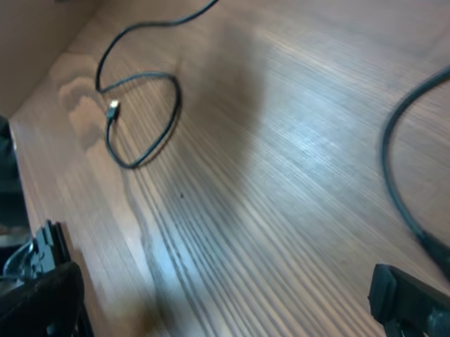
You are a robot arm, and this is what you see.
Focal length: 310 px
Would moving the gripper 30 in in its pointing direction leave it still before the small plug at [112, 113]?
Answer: no
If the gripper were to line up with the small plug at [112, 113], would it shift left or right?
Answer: left
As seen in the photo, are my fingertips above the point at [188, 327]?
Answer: yes
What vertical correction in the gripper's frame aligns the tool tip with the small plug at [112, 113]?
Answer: down 1.6 in
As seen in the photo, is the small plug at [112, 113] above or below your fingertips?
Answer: above
